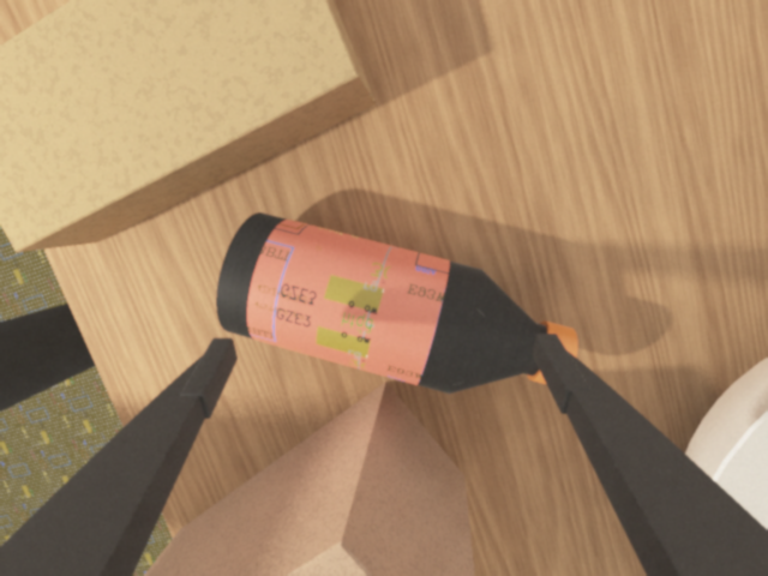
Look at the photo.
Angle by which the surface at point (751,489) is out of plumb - 90°
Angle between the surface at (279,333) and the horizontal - 32°
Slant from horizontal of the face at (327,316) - 1°
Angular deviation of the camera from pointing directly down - 14°
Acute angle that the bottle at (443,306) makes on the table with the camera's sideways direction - 14°
